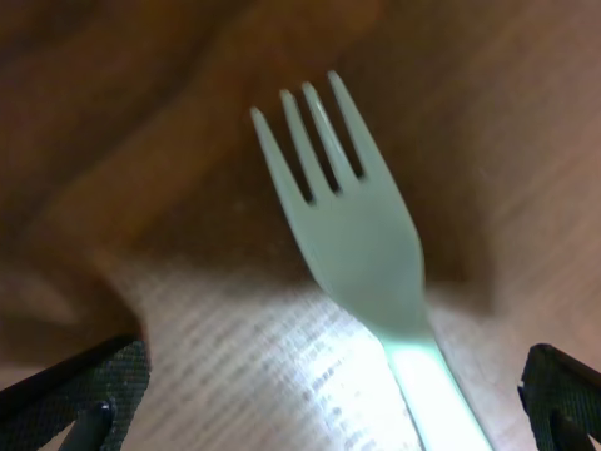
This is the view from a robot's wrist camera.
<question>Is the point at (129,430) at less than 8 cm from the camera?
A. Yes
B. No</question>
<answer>B</answer>
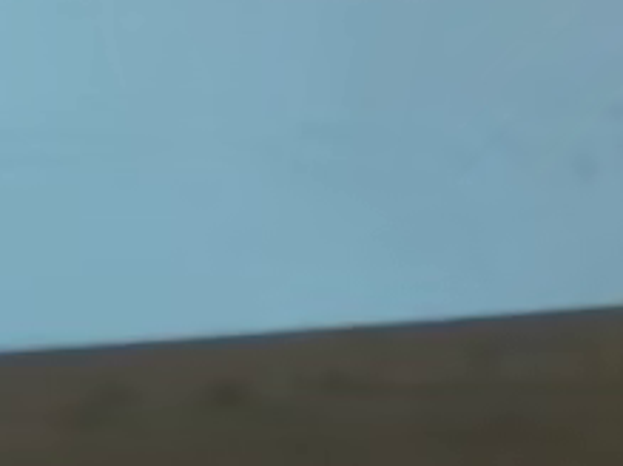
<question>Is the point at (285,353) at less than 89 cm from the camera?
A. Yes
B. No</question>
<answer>A</answer>
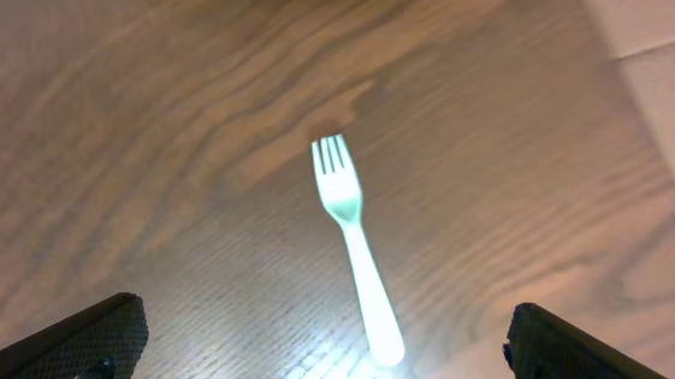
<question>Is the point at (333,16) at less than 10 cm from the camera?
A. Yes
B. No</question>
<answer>B</answer>
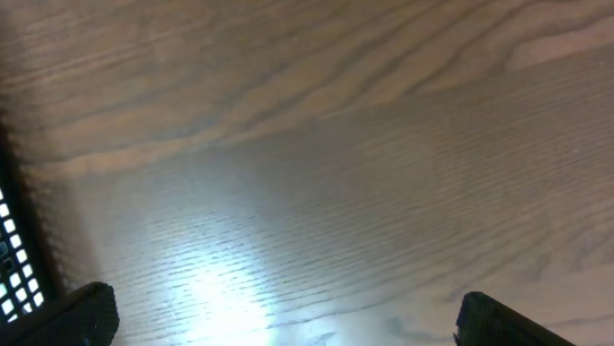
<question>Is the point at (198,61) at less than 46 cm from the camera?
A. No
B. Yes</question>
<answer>B</answer>
